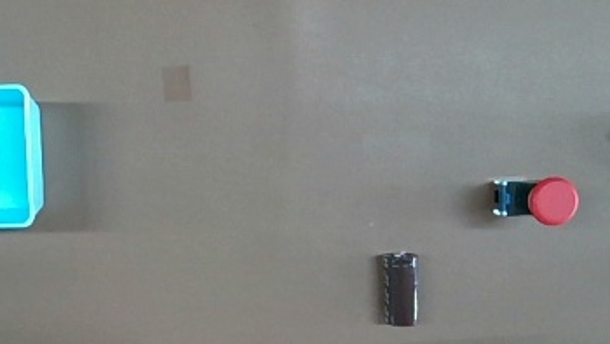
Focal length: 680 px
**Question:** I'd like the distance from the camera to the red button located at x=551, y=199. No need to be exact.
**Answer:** 0.53 m.

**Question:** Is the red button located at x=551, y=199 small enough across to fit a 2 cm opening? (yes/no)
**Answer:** No.

